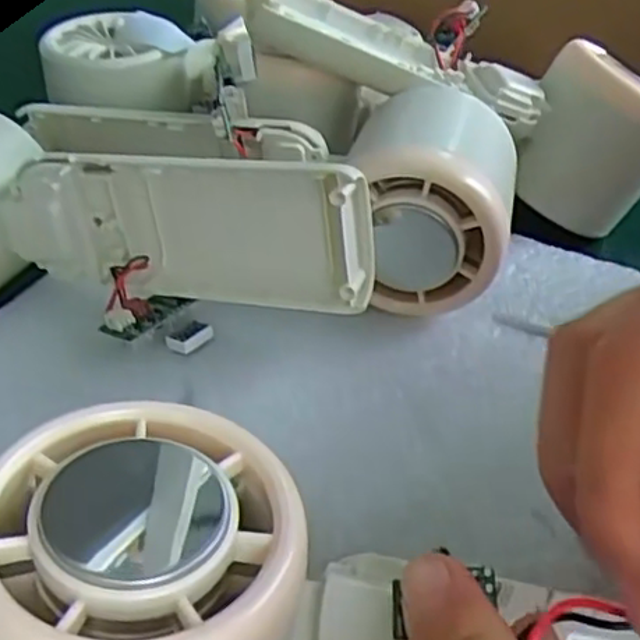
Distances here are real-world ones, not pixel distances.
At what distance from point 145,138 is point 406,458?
13.9 cm

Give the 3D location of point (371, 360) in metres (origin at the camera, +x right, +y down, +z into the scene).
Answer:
(0.015, 0.012, 0.247)

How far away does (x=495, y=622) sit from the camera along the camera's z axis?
128mm

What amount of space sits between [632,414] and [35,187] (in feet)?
0.573

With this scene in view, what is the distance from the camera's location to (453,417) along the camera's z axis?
9.08 inches

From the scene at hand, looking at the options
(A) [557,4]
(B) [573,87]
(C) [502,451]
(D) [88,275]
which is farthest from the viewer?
(A) [557,4]

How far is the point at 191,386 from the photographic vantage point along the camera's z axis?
0.771ft

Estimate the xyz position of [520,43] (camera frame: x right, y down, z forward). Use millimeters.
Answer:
(94, -129, 389)

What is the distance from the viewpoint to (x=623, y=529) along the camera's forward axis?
133 millimetres

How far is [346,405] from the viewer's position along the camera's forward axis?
0.763 feet

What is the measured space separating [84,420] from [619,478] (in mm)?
92

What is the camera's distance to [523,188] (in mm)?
301

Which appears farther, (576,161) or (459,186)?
(576,161)

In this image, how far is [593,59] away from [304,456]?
186 mm

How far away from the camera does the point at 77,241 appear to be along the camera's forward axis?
0.806 ft

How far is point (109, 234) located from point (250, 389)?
6.4 centimetres

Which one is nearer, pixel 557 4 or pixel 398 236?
pixel 398 236

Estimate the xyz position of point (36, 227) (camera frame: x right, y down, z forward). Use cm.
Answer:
(-8.3, -2.7, 24.3)

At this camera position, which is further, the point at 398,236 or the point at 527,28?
the point at 527,28

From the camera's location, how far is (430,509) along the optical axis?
0.671 feet

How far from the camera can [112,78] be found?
31.0 centimetres

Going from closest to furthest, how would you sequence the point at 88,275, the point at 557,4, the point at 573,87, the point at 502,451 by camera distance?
the point at 502,451
the point at 88,275
the point at 573,87
the point at 557,4

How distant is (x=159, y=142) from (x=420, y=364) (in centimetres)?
11.4
